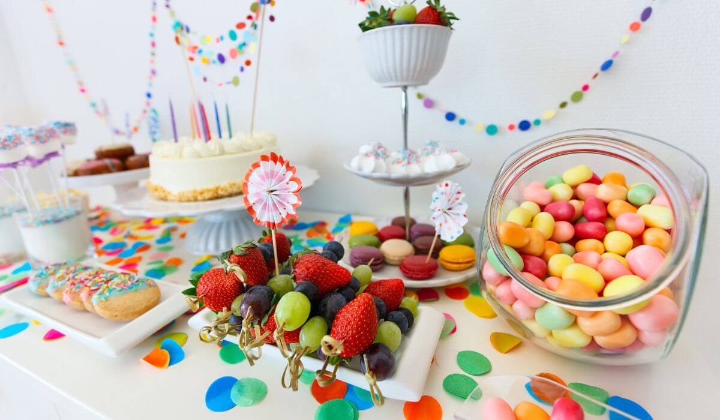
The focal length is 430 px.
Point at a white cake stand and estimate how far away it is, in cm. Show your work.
Location: (211, 214)
Opposite edges: (113, 208), (319, 176)
Size in pixels = sqrt((319 - 113)**2 + (208 - 176)**2) = 208 px
Real size ~ 29.9 cm
Distance from the camera = focal length * real size / size in pixels = 430 * 29.9 / 208 = 61.8 cm
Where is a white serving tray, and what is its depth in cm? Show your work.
Location: (405, 356)
Opposite edges: (187, 323), (431, 360)
Size in pixels = sqrt((431 - 187)**2 + (360 - 323)**2) = 247 px
Real size ~ 20.1 cm
Distance from the camera = focal length * real size / size in pixels = 430 * 20.1 / 247 = 35.0 cm
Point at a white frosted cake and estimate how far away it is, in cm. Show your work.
Location: (205, 166)
Opposite edges: (147, 180), (277, 147)
Size in pixels = sqrt((277 - 147)**2 + (180 - 147)**2) = 134 px
Real size ~ 18.8 cm
Distance from the camera = focal length * real size / size in pixels = 430 * 18.8 / 134 = 60.3 cm
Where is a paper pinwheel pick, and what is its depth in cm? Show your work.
Location: (271, 193)
Opposite edges: (271, 153), (276, 272)
Size in pixels = sqrt((276 - 271)**2 + (272 - 153)**2) = 119 px
Real size ~ 10.5 cm
Distance from the camera = focal length * real size / size in pixels = 430 * 10.5 / 119 = 37.9 cm
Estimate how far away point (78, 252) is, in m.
0.615
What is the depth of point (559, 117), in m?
0.551
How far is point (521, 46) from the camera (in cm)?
54.3
